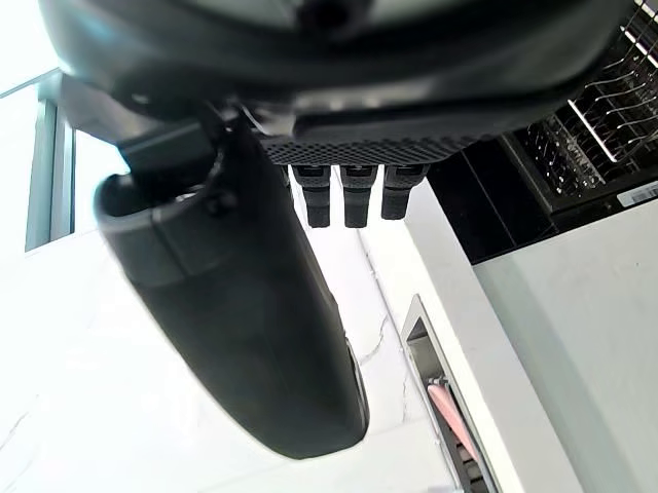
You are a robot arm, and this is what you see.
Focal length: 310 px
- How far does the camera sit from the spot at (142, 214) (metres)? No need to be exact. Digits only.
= 0.05
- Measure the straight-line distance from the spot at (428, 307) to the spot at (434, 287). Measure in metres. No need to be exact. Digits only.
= 0.04
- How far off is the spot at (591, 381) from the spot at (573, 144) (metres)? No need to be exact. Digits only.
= 0.26
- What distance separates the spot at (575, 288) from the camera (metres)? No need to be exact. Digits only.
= 0.28
